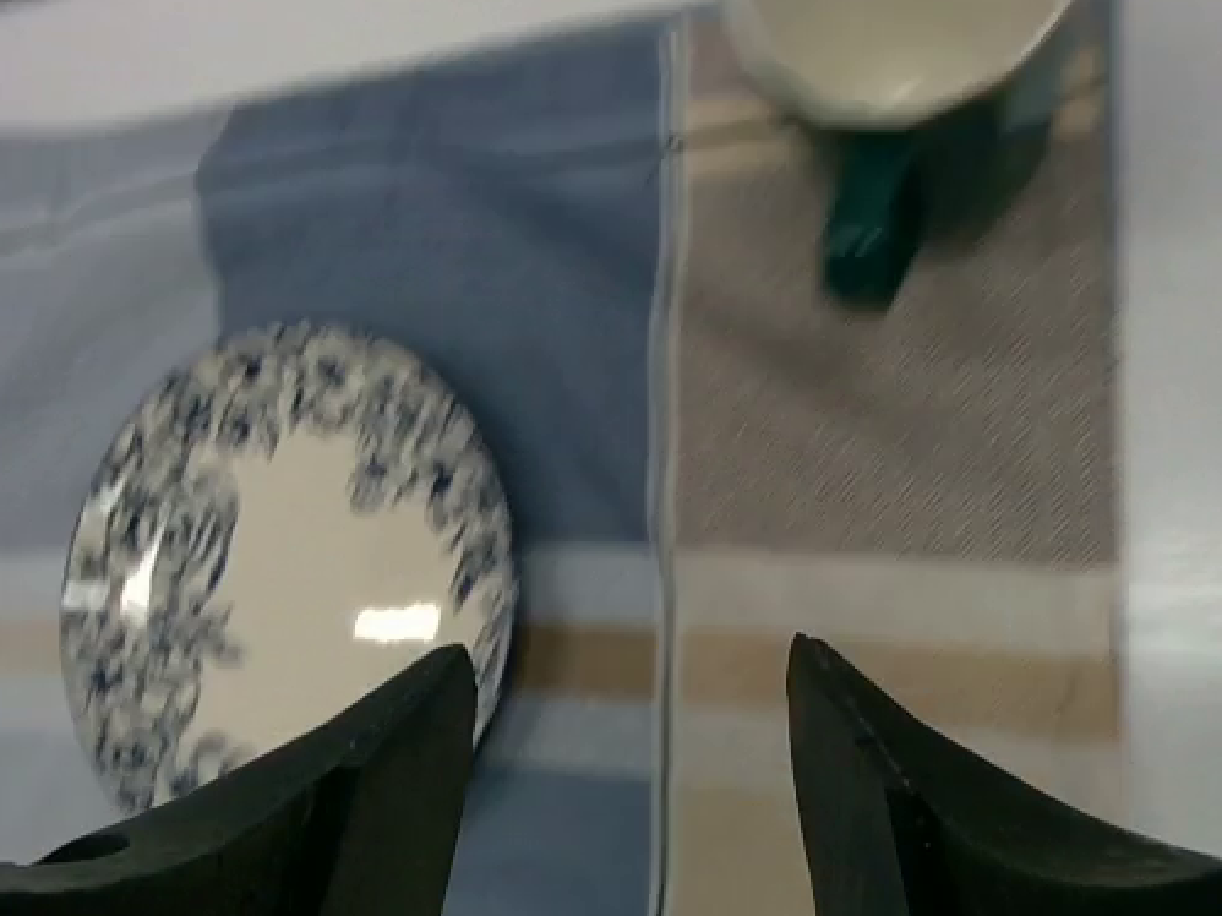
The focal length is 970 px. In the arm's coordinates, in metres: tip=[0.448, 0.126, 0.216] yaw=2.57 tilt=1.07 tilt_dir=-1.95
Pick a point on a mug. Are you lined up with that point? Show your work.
Mug: at (917, 18)
Spot straight below the gripper: (833, 680)
Error right in the picture ≈ 0.046 m
Error up in the picture ≈ 0.146 m
Picture right, in the arm's axes = (cos(yaw), sin(yaw)) = (cos(2.57), sin(2.57)) = (-0.841, 0.541)
Picture up, in the arm's axes = (-sin(yaw), cos(yaw)) = (-0.541, -0.841)
Move = error right × picture right + error up × picture up = 0.046 × (-0.841, 0.541) + 0.146 × (-0.541, -0.841) = (-0.118, -0.098) m
Goal = tip + move = (0.448, 0.126) + (-0.118, -0.098) = (0.330, 0.028) m
Distance to move = √((-0.118)² + (-0.098)²) = 0.153 m
Lined up (within 0.02 m)? 0.153 ≥ 0.02, so no
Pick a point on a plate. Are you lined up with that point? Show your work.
Plate: at (280, 559)
Spot straight below the gripper: (833, 680)
Error right in the picture ≈ -0.218 m
Error up in the picture ≈ 0.052 m
Picture right, in the arm's axes = (cos(yaw), sin(yaw)) = (cos(2.57), sin(2.57)) = (-0.841, 0.541)
Picture up, in the arm's axes = (-sin(yaw), cos(yaw)) = (-0.541, -0.841)
Move = error right × picture right + error up × picture up = -0.218 × (-0.841, 0.541) + 0.052 × (-0.541, -0.841) = (0.155, -0.162) m
Goal = tip + move = (0.448, 0.126) + (0.155, -0.162) = (0.603, -0.036) m
Distance to move = √(0.155² + (-0.162)²) = 0.224 m
Lined up (within 0.02 m)? 0.224 ≥ 0.02, so no
